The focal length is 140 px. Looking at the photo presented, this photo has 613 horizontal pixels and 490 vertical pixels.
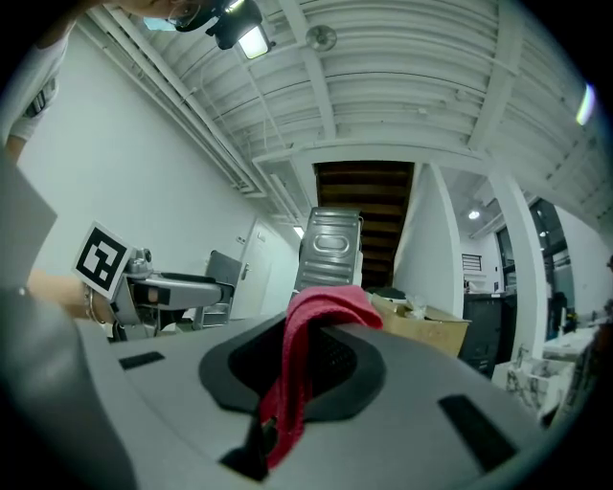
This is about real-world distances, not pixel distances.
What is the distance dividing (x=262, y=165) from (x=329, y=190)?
1005 mm

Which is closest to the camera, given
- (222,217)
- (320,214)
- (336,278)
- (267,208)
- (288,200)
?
(336,278)

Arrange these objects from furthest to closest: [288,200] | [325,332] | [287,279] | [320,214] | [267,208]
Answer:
[287,279] → [267,208] → [288,200] → [320,214] → [325,332]

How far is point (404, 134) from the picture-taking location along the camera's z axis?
1.096 m

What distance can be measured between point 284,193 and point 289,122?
1.057 m

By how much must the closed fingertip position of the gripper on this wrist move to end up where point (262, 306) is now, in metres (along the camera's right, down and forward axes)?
(-0.836, 1.402, 3.076)

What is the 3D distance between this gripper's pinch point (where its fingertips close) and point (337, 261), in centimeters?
110.6

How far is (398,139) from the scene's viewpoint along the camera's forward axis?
3.640ft

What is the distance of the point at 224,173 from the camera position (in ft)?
6.614

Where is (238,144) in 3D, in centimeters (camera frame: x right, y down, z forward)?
(-85.9, -144.3, 174.3)

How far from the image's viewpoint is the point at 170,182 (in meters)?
1.315

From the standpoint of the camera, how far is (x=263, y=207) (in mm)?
2998

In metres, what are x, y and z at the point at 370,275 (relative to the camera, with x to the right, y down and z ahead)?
(1.398, 0.602, 2.647)

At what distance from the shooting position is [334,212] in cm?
132.8

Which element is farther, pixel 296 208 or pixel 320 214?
pixel 296 208

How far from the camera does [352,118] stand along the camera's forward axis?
3.944 ft

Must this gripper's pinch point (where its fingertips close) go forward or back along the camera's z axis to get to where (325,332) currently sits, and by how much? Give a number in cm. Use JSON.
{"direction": "back", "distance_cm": 3.1}

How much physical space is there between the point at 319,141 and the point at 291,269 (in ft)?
11.571

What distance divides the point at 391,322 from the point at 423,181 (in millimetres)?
1686

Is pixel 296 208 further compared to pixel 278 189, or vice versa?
pixel 296 208

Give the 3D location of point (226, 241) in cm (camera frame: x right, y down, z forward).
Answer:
(-117.6, -4.8, 221.1)

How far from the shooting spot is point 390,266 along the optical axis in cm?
233.8

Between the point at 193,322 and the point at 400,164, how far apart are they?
130.45 inches

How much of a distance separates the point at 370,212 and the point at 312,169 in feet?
3.241

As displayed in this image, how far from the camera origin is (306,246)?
1297mm

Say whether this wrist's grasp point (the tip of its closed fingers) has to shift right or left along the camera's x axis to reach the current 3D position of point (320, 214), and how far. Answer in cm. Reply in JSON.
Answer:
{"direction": "right", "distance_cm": 21.2}

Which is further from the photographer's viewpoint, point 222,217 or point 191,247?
point 222,217
